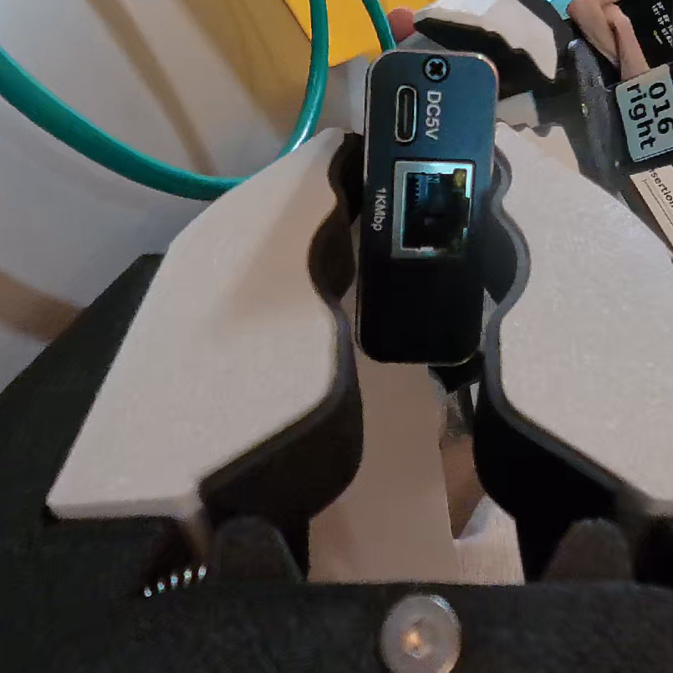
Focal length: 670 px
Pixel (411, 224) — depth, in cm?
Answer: 10.9 cm
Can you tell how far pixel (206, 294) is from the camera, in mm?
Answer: 90 mm
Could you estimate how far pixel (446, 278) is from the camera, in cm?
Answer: 11.2 cm
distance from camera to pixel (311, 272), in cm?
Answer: 9.2 cm
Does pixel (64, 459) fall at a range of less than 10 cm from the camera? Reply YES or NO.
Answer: YES
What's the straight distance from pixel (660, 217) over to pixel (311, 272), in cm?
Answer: 92.6 cm
